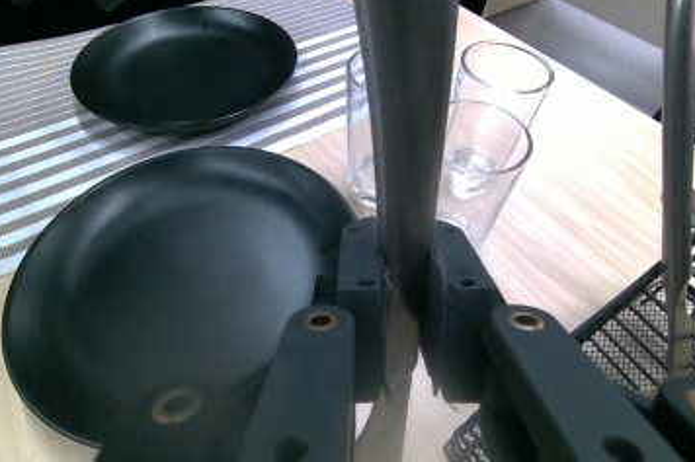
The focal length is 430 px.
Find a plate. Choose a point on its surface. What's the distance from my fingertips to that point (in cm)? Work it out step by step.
Where the fingertips would meet: at (395, 251), depth: about 11.2 cm
Plate: at (174, 75), depth: about 42.6 cm
Forward = object depth - fingertip depth = 42.6 - 11.2 = 31.4 cm
Right of the fingertips: about -19.8 cm
Down from the fingertips: about -16.0 cm
Straight-line distance = sqrt(forward^2 + right^2 + down^2) = sqrt(31.4^2 + (-19.8)^2 + (-16.0)^2) = 40.4 cm
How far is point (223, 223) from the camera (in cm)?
30.6
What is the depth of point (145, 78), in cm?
41.8
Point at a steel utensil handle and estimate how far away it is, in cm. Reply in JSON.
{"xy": [684, 104], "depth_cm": 13.0}
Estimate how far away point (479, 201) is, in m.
0.236
